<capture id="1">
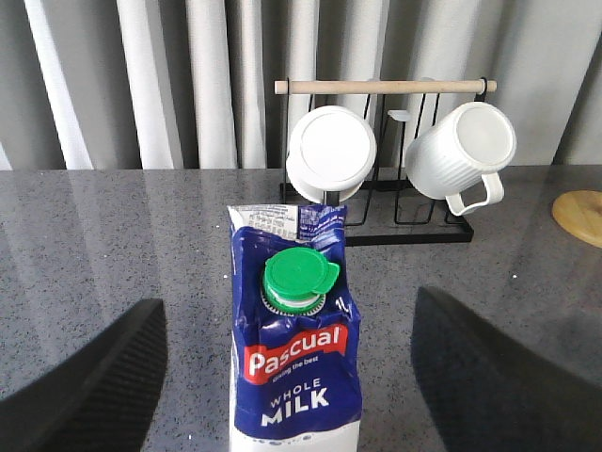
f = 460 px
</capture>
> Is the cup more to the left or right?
right
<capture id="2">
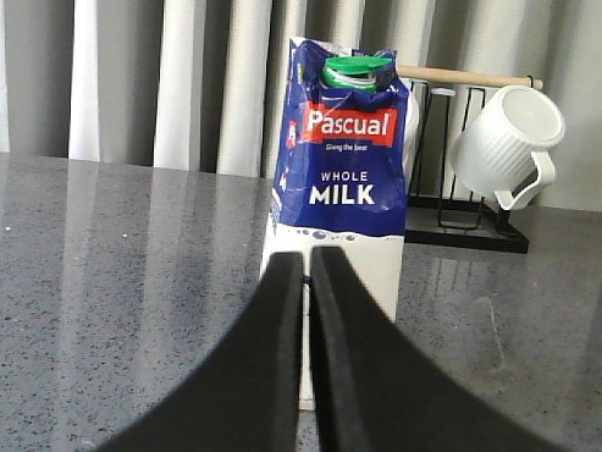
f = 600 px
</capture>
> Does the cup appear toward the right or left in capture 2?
right
